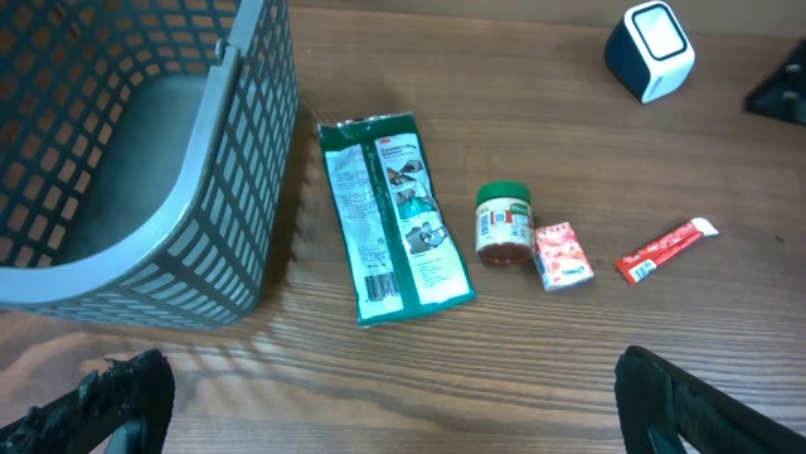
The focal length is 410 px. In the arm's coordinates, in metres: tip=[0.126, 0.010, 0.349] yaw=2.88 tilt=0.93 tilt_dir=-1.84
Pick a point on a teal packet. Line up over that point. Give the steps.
Teal packet: pixel (407, 264)
Where the gripper would land: (393, 421)
Gap right in the picture ≈ 0.013 m
Gap up in the picture ≈ 0.169 m
Picture right, in the arm's axes = (cos(yaw), sin(yaw)) = (cos(2.88), sin(2.88)) = (-0.966, 0.259)
Picture up, in the arm's axes = (-sin(yaw), cos(yaw)) = (-0.259, -0.966)
Move = gap right * picture right + gap up * picture up = 0.013 * (-0.966, 0.259) + 0.169 * (-0.259, -0.966) = (-0.056, -0.160) m
Goal = tip + move = (0.126, 0.010) + (-0.056, -0.160) = (0.070, -0.150) m
Distance to move = sqrt((-0.056)^2 + (-0.160)^2) = 0.170 m
Lined up before the move (within 0.02 m)? 0.170 >= 0.02, so no
